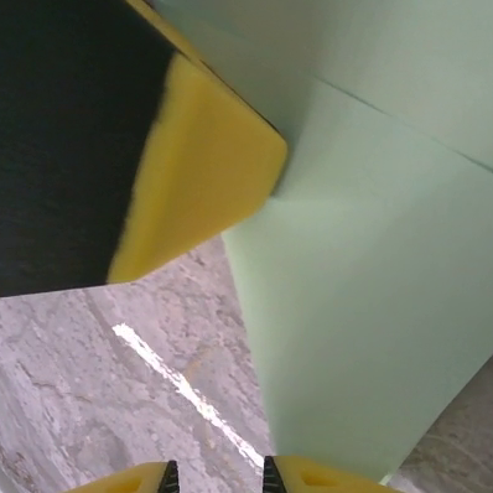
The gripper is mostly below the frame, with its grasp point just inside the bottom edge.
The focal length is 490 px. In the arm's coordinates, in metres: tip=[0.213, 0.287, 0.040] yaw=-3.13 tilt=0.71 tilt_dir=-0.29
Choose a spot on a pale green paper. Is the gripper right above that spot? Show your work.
Pale green paper: pixel (394, 260)
Where the gripper would land: (292, 427)
Offset right in the image ≈ 0.022 m
Offset up in the image ≈ 0.042 m
Image right, in the arm's axes = (cos(yaw), sin(yaw)) = (cos(-3.13), sin(-3.13)) = (-1.000, -0.012)
Image up, in the arm's axes = (-sin(yaw), cos(yaw)) = (0.012, -1.000)
Move = offset right × image right + offset up × image up = 0.022 × (-1.000, -0.012) + 0.042 × (0.012, -1.000) = (-0.021, -0.042) m
Goal = tip + move = (0.213, 0.287) + (-0.021, -0.042) = (0.192, 0.245) m
Length of the move = √((-0.021)² + (-0.042)²) = 0.047 m
Lined up (within 0.02 m)? 0.047 ≥ 0.02, so no
